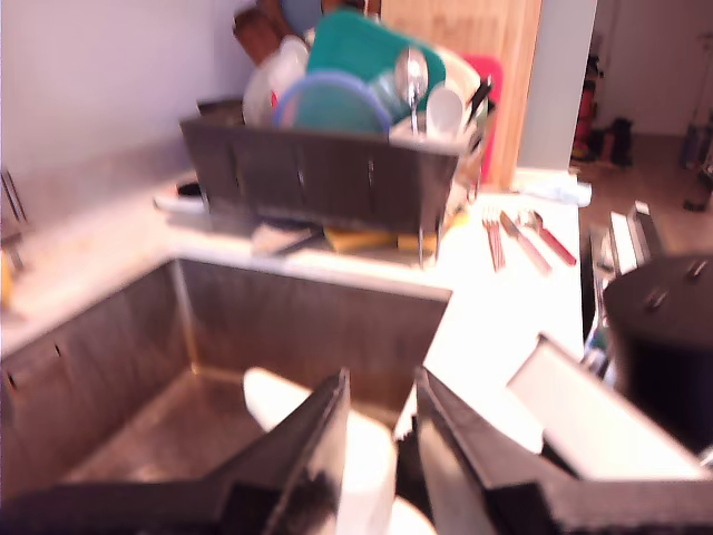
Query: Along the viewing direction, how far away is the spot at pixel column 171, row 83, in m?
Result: 0.814
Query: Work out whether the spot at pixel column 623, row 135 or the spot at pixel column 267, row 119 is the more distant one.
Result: spot at pixel column 623, row 135
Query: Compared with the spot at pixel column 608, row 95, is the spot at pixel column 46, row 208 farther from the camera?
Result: no
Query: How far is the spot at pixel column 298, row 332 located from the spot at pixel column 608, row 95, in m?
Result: 4.663
